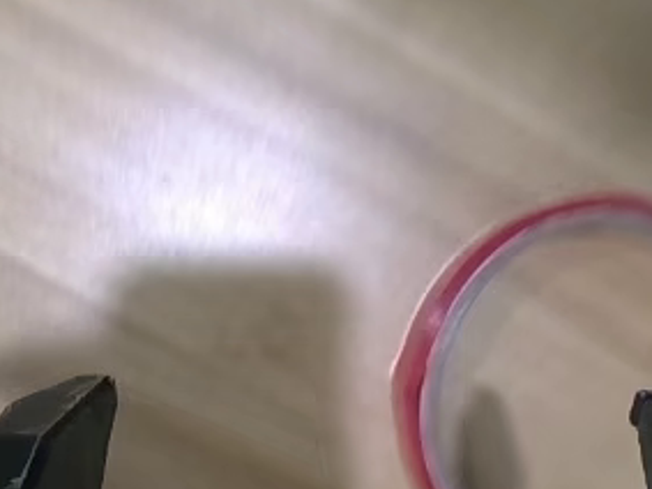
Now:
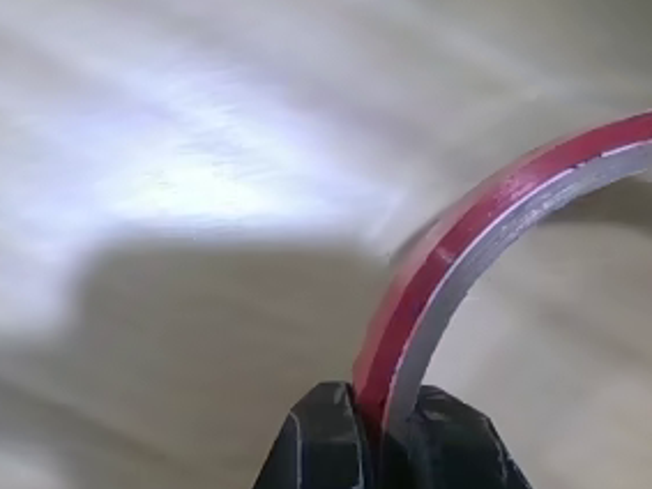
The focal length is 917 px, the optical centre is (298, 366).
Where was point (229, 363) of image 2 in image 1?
[231, 282]
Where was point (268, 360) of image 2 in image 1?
[260, 282]
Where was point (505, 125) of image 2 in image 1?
[445, 112]
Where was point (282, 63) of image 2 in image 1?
[278, 60]
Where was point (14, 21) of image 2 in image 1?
[81, 23]
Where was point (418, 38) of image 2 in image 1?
[381, 43]
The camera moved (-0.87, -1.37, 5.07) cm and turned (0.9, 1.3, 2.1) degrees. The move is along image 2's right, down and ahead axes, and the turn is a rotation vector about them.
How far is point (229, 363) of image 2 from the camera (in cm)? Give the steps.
In image 1: (231, 282)
Lens distortion: small
Corrected for the turn = (231, 282) rotated by (-0.9, -1.3, -2.1) degrees = (207, 299)
Disparity in y = 299 - 363 = -64 px
Pixels from centre = 299 - 366 = -67 px
Depth = (focal length · move down - pixels from centre · move ahead) / disparity = (917 · (-1.37) - (-67) · 5.07) / (-64) = (-1256.29 - (-339.69)) / (-64) = -916.6 / (-64) = 14.3 cm
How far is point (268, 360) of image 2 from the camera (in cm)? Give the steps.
In image 1: (260, 282)
Lens distortion: small
Corrected for the turn = (260, 282) rotated by (-0.9, -1.3, -2.1) degrees = (236, 298)
Disparity in y = 298 - 360 = -62 px
Pixels from centre = 298 - 366 = -68 px
Depth = (focal length · move down - pixels from centre · move ahead) / disparity = (917 · (-1.37) - (-68) · 5.07) / (-62) = (-1256.29 - (-344.76)) / (-62) = -911.53 / (-62) = 14.7 cm
